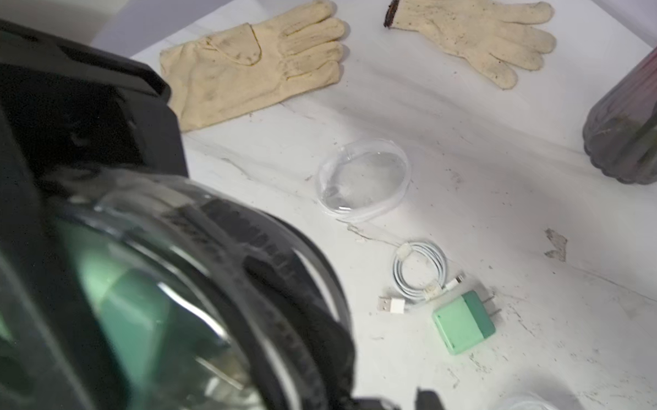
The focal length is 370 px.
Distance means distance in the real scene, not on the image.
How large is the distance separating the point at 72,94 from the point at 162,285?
0.229 feet

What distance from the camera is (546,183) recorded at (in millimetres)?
380

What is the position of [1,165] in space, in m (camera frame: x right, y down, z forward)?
(-0.064, -0.007, 0.085)

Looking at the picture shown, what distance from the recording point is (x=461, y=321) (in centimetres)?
32.4

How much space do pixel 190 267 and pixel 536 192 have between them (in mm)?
397

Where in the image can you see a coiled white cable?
[417, 269]

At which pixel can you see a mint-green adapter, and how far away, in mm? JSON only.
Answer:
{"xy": [130, 304], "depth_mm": 80}

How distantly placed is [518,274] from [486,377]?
99 mm

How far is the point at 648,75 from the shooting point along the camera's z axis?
11.30 inches

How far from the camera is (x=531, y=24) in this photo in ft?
1.51

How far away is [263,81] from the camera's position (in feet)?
1.62

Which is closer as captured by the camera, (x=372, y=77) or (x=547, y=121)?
(x=547, y=121)

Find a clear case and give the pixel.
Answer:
[363, 177]

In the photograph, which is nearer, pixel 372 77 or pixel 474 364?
pixel 474 364

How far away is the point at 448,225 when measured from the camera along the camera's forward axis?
1.265ft

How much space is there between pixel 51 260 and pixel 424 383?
32.6 centimetres

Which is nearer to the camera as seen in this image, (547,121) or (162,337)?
(162,337)

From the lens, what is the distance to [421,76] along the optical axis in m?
0.46

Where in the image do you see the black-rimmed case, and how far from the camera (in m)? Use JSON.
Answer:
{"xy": [203, 366], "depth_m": 0.079}

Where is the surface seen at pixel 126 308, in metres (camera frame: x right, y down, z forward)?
(-0.039, 0.019, 0.080)

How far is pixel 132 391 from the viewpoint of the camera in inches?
3.21
